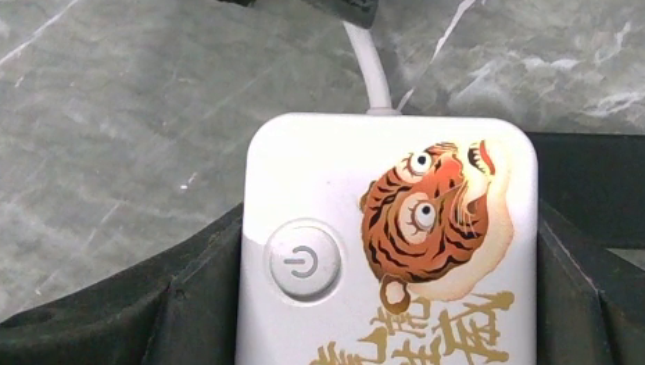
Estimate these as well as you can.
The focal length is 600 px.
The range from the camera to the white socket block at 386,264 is 11.2 centimeters.
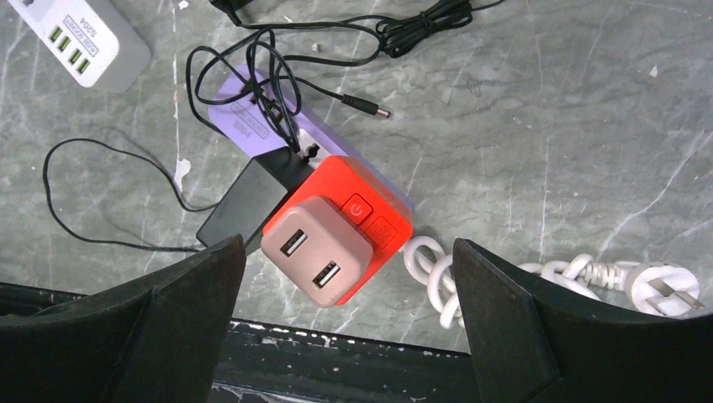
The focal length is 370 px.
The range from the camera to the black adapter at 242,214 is 21.2 centimeters.
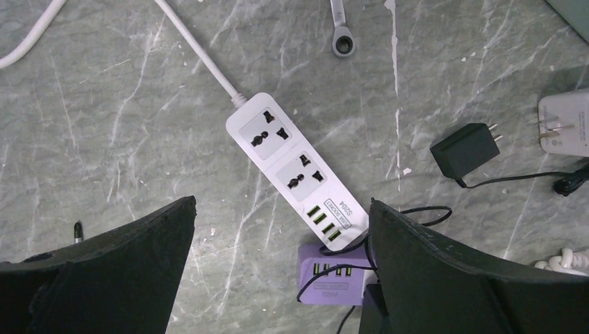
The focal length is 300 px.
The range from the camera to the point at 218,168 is 29.3 centimeters.
